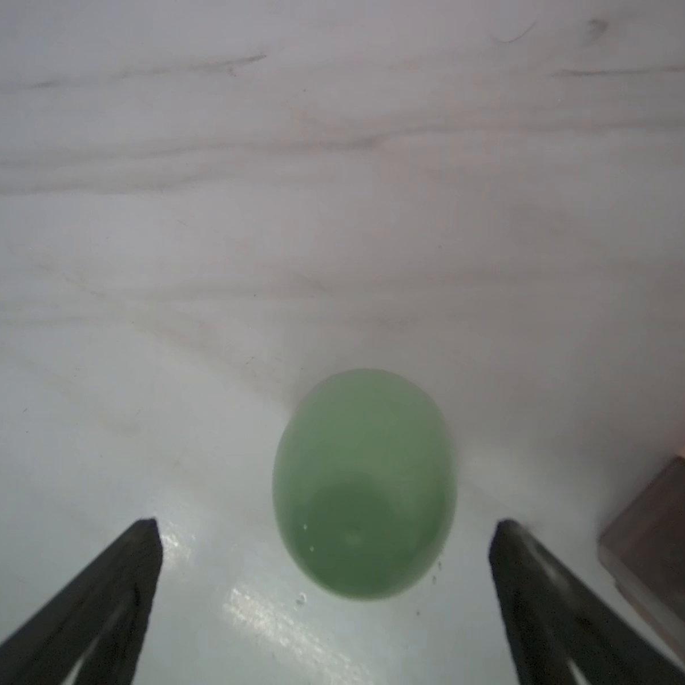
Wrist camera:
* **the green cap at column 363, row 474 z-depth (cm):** 9
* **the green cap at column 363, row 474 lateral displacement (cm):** 1 right
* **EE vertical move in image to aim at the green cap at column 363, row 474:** up
